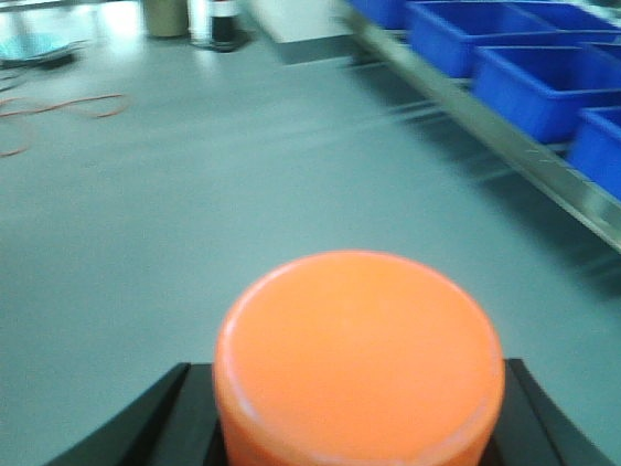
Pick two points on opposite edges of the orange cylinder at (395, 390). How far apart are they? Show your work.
Physical size ≈ 4.8 cm
Edges: (214, 390), (503, 390)
Size in pixels = 503 − 214 = 289 px
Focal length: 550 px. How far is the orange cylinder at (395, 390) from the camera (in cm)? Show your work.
Depth = focal length × physical size / size in pixels = 550 × 4.8 / 289 = 9.1 cm
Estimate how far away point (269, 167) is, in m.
2.111
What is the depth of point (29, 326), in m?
1.496
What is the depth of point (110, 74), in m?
2.694
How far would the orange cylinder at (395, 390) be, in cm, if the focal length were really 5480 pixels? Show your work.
Depth = focal length × physical size / size in pixels = 5480 × 4.8 / 289 = 91.0 cm
